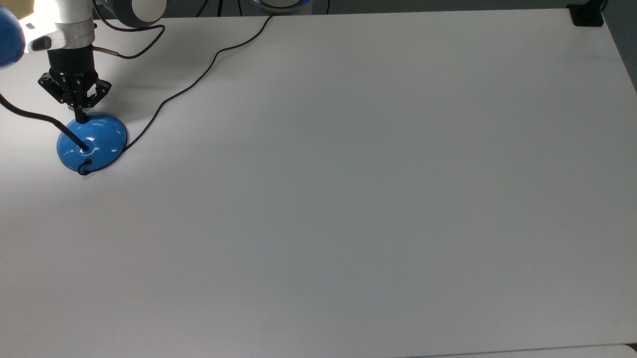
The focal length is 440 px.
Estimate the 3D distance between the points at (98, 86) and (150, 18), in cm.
20.4
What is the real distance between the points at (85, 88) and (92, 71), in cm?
4.0
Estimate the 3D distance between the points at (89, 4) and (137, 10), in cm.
11.2
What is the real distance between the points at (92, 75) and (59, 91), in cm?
9.5
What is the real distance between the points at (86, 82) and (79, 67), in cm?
4.7
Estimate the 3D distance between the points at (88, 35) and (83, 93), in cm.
13.0
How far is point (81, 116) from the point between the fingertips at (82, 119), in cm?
2.1
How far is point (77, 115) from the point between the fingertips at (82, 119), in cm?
2.1
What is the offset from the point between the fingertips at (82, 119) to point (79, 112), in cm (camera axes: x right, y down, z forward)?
0.8, -1.1, -2.4
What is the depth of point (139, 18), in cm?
73.1
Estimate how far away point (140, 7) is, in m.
0.717
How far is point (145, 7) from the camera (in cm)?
72.2
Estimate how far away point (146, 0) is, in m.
0.717
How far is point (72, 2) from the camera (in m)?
0.720
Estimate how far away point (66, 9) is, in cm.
72.2
